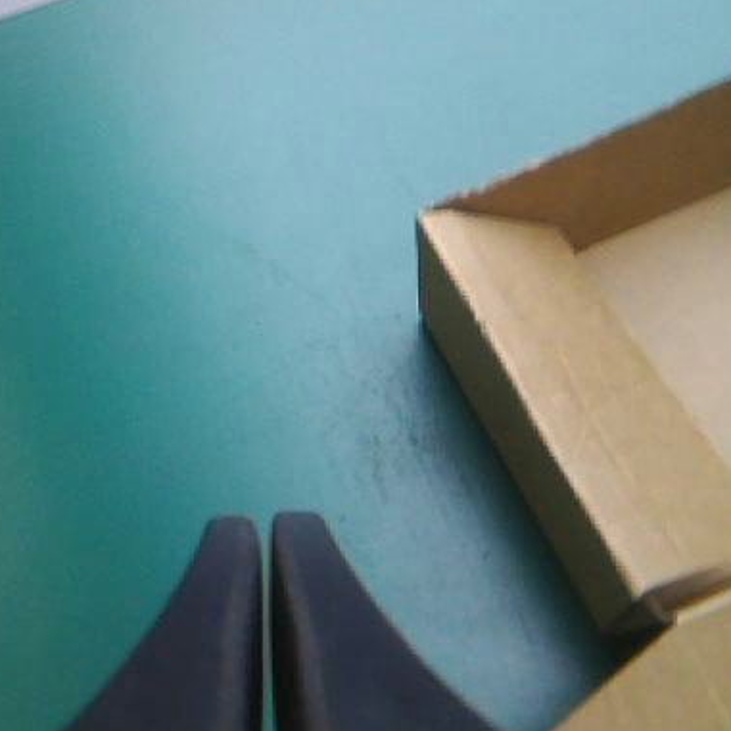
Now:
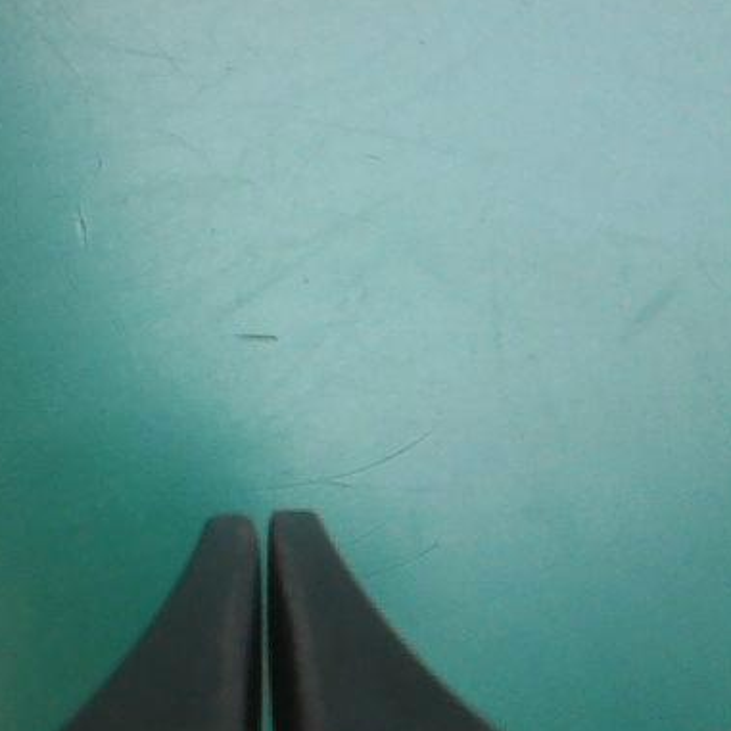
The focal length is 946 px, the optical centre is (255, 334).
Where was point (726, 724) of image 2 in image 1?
out of view
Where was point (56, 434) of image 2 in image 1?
out of view
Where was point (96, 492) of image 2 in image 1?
out of view
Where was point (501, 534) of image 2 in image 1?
out of view
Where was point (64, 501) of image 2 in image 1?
out of view
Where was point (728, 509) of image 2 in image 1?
out of view
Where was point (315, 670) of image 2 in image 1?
on the gripper
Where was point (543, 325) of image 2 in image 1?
out of view
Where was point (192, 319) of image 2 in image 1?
out of view
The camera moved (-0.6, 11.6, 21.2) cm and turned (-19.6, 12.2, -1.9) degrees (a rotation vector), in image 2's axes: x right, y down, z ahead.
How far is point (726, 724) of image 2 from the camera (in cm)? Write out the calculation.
Same point in image 1: out of view, so can't triangulate
Estimated depth ≈ 23.1 cm
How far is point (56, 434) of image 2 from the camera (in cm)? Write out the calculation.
Same point in image 1: out of view, so can't triangulate
Estimated depth ≈ 22.9 cm
